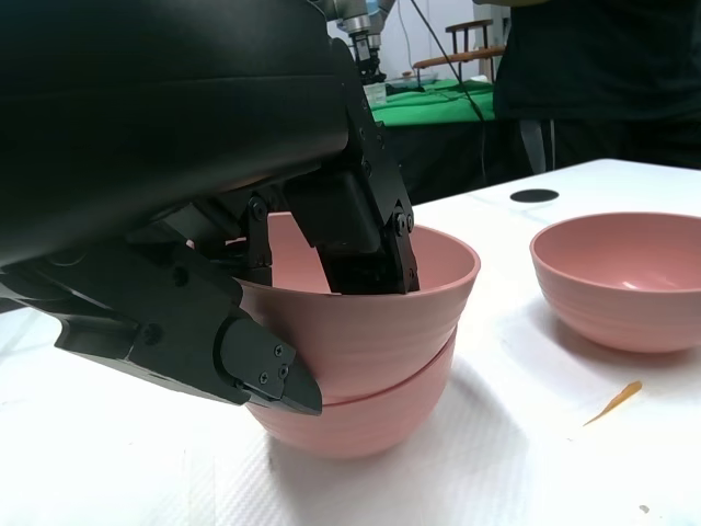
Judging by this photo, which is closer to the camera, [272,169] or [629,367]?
[272,169]

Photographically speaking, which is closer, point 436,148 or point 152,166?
point 152,166

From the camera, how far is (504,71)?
852 mm

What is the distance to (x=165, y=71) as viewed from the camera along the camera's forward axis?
0.062 m

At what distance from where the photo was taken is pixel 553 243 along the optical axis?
29.4 cm

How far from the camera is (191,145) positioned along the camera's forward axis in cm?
6.6

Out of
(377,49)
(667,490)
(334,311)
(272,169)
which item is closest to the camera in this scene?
(272,169)

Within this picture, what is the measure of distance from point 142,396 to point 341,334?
8.69 inches

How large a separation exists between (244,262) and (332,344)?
4.0 centimetres

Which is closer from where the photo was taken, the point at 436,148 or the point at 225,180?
the point at 225,180

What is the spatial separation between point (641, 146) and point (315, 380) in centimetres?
86.5

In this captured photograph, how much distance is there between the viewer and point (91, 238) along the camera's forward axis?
6.1cm

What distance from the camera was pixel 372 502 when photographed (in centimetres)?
19.3

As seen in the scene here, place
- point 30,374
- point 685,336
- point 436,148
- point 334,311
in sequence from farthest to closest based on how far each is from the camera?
point 436,148 > point 30,374 > point 685,336 > point 334,311

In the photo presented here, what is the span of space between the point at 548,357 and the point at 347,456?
146 mm

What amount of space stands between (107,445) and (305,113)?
25.6 cm

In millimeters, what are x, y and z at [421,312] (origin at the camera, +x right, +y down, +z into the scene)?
(21, 16, 143)

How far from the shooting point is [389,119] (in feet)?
2.825

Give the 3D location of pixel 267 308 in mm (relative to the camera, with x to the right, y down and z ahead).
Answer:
(-27, 14, 134)

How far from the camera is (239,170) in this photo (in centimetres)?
7.4

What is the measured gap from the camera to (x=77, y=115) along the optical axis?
0.178ft

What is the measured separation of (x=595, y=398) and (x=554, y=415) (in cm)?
2.7

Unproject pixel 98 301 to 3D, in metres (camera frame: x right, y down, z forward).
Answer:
(-0.045, 0.007, 0.074)
